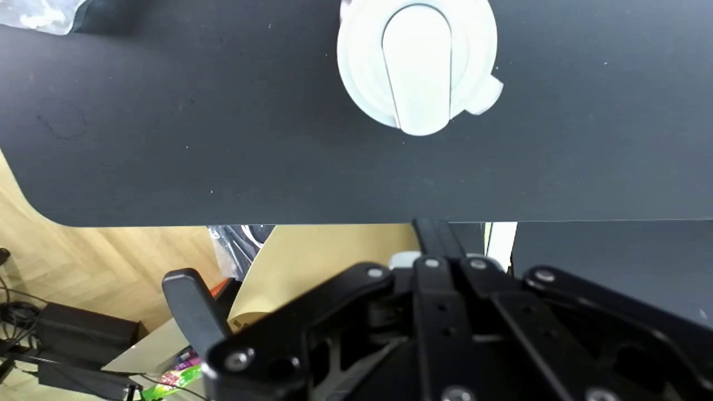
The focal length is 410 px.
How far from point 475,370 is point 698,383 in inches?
2.05

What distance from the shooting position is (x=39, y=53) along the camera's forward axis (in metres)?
0.45

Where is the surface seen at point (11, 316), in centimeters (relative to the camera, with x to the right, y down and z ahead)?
(-142.6, 46.5, 168.2)

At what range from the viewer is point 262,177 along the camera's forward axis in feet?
1.73

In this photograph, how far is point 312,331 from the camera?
0.314ft

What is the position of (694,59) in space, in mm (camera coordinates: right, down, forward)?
(373, -160, 455)

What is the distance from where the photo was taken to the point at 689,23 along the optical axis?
436 millimetres

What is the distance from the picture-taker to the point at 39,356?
1660 mm

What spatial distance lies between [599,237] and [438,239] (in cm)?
74.4

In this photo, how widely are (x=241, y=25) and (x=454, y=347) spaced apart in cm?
43.7

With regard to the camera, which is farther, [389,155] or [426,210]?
[426,210]

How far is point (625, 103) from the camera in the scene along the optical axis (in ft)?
1.58

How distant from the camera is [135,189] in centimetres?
53.8

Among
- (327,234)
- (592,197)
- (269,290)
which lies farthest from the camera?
(269,290)

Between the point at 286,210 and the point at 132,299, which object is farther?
the point at 132,299

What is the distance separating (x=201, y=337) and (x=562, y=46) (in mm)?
797

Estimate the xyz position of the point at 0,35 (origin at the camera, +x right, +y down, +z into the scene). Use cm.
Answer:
(-38.4, -18.0, 44.0)

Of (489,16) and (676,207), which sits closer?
(489,16)

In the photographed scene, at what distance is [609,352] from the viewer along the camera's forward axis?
105 millimetres

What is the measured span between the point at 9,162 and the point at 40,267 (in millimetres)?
1368

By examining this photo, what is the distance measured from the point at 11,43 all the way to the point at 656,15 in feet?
2.27

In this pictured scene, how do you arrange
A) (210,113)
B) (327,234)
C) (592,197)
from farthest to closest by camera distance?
(327,234) > (592,197) > (210,113)

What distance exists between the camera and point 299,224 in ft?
1.86
